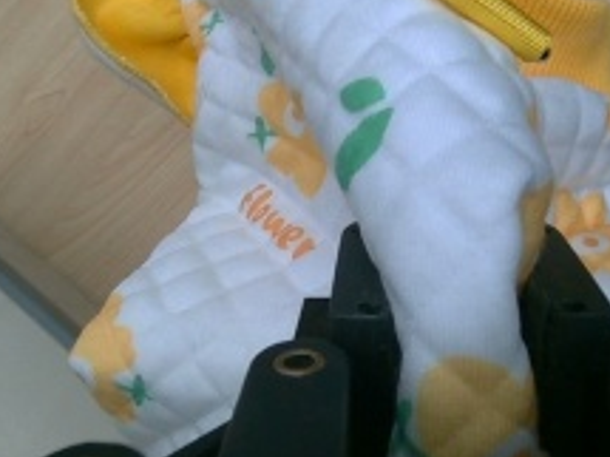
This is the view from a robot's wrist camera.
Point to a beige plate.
I can't find the beige plate in this picture.
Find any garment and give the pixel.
(407, 157)
